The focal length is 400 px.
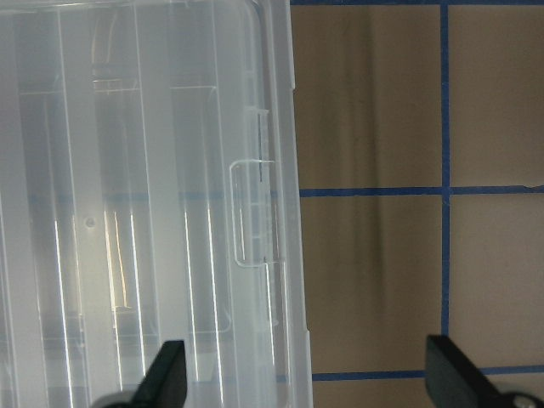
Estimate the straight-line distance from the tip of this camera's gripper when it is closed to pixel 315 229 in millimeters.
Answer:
346

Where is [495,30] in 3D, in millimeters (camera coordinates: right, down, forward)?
(281, -220, 498)

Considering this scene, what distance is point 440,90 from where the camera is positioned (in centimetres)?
49.9

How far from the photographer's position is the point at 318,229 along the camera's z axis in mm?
503

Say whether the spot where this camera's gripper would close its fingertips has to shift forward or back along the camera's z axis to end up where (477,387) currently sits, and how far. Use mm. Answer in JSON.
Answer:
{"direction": "back", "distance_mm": 50}

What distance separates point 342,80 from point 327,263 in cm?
23.1

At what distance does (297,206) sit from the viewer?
14.10 inches

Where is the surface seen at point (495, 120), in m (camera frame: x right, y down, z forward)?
(0.283, -0.107, 0.503)

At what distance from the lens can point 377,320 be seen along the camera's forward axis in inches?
20.15

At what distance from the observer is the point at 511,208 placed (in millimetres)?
510

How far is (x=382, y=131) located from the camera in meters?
0.50

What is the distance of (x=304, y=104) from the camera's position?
1.627 feet

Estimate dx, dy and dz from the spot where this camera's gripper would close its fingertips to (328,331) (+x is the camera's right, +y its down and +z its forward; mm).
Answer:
(59, 106, 350)

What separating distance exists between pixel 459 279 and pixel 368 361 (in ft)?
0.52

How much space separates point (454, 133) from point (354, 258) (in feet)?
0.67

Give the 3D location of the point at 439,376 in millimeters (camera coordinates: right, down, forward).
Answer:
(56, 58, 132)

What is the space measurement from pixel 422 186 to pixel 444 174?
0.105 ft

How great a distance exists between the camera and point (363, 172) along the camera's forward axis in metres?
0.50

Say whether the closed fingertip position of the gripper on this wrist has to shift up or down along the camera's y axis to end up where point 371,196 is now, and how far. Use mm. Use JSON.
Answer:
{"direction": "up", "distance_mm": 67}

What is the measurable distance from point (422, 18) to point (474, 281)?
0.34m

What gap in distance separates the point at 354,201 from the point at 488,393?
15.76 inches

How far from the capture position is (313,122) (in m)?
0.50
